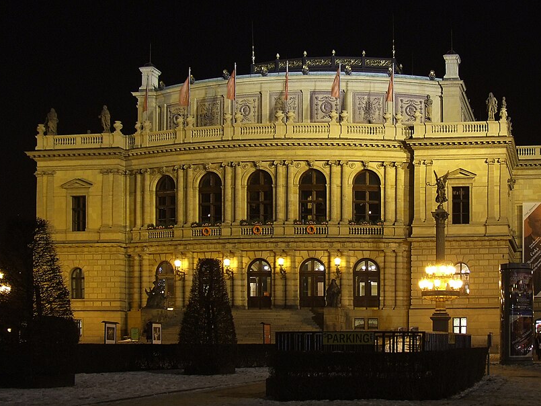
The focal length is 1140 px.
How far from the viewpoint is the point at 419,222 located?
7517 centimetres

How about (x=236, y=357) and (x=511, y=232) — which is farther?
(x=511, y=232)

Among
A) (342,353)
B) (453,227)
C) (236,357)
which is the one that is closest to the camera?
(342,353)

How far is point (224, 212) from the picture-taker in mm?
77507

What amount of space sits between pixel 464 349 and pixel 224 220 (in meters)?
45.1

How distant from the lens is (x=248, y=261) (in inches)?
3020

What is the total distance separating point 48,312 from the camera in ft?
113

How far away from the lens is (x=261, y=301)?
76.4 metres

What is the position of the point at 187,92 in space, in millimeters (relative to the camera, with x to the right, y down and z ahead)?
(-5721, -7656, 79351)

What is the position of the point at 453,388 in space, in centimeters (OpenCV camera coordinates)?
(467, 473, 2894)

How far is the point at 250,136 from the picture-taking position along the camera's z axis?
77.4 metres

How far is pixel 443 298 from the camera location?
58559 millimetres

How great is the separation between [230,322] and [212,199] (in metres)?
37.7

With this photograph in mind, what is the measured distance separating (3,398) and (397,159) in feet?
164

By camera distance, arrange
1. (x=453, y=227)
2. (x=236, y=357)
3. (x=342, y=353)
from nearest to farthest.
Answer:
(x=342, y=353)
(x=236, y=357)
(x=453, y=227)

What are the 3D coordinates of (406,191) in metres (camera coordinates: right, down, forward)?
(9.21, -0.79, 76.94)

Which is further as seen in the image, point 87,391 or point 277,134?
point 277,134

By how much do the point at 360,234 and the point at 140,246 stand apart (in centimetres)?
1555

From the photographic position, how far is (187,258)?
77894mm

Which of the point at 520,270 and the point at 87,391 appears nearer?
the point at 87,391

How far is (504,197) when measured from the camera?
246 feet

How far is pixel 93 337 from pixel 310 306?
602 inches

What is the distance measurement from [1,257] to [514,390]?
1589 cm
